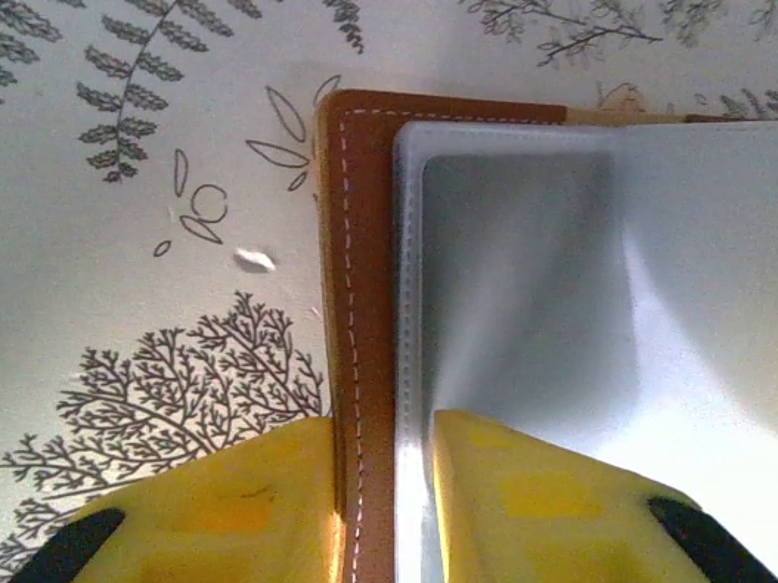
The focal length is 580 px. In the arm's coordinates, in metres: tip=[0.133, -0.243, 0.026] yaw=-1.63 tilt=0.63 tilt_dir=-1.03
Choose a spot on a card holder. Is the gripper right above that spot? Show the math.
Card holder: at (357, 260)
Going straight down, the gripper lands at: (384, 441)
Offset right in the image ~ -0.005 m
Offset up in the image ~ 0.031 m
Image right, in the arm's axes = (cos(yaw), sin(yaw)) = (cos(-1.63), sin(-1.63)) = (-0.059, -0.998)
Image up, in the arm's axes = (-sin(yaw), cos(yaw)) = (0.998, -0.059)
Move = offset right * image right + offset up * image up = -0.005 * (-0.059, -0.998) + 0.031 * (0.998, -0.059) = (0.031, 0.003) m
New position = tip + move = (0.133, -0.243) + (0.031, 0.003) = (0.164, -0.240) m
Length of the move = sqrt(0.031**2 + 0.003**2) = 0.031 m
Lined up (within 0.02 m)? 0.031 >= 0.02, so no
